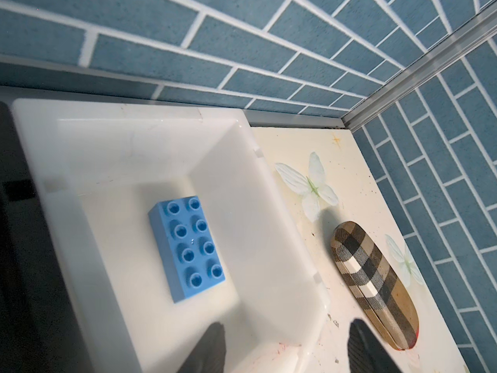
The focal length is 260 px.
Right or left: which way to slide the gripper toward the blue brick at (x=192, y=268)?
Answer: left
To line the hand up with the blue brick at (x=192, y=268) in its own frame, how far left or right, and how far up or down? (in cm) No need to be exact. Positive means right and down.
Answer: -6, 5
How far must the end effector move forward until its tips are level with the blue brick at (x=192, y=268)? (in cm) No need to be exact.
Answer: 7
